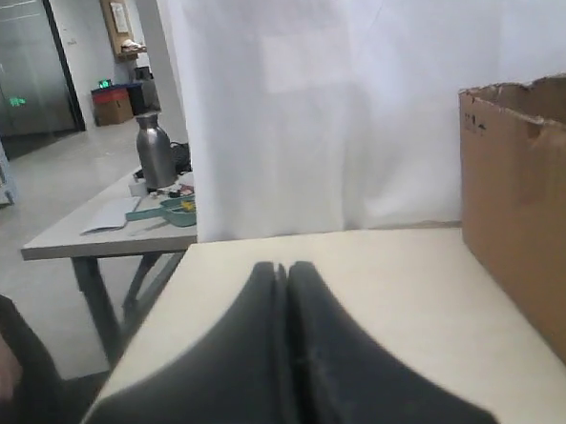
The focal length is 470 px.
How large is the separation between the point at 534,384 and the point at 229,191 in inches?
17.03

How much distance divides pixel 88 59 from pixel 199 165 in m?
5.238

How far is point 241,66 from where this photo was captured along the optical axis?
23.27 inches

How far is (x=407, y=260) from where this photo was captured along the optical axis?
58.5 centimetres

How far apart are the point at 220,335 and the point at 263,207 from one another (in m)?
0.597

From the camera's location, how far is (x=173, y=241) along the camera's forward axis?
2.534 ft

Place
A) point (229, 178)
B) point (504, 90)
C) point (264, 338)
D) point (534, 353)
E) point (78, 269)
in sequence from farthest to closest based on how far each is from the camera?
1. point (78, 269)
2. point (229, 178)
3. point (504, 90)
4. point (534, 353)
5. point (264, 338)

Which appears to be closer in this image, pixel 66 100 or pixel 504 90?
pixel 504 90

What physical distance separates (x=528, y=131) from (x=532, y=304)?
0.161m

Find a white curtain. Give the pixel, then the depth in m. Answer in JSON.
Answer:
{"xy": [321, 99], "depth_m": 0.601}

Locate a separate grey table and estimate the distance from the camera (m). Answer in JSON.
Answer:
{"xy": [73, 236], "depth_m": 0.824}

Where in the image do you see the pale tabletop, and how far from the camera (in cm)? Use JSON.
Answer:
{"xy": [387, 272], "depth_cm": 56.8}

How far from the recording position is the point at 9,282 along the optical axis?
2.252 meters

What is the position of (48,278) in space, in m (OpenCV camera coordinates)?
(-1.086, 0.307, 2.228)

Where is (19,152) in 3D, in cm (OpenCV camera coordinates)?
(-274.6, -62.1, 497.2)

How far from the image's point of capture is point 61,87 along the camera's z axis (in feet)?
16.850

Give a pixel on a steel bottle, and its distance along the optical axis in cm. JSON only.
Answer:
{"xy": [156, 151], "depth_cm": 98.3}

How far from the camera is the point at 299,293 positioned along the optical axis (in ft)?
0.324

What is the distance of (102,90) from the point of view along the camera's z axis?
5339 millimetres

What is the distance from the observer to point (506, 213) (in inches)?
17.87

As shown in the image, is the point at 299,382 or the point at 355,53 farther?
the point at 355,53
